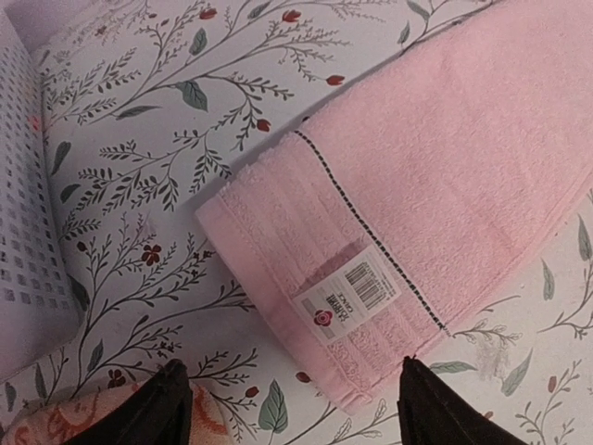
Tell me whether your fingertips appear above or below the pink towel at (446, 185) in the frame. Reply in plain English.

In the frame, the fingertips are below the pink towel at (446, 185).

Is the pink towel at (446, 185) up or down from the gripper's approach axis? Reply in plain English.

For pointing at the pink towel at (446, 185), the required vertical shift in the gripper frame is up.

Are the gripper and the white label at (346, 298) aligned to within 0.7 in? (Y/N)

N

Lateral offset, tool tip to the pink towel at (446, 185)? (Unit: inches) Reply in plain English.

Compared with the fingertips, the pink towel at (446, 185) sits off to the side by 3.5 in to the right.

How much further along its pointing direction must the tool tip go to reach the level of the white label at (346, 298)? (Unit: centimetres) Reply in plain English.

The white label at (346, 298) lies ahead of the gripper tips, along the gripper axis, by 6.1 cm.

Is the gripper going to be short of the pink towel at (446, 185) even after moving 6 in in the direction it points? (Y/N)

N

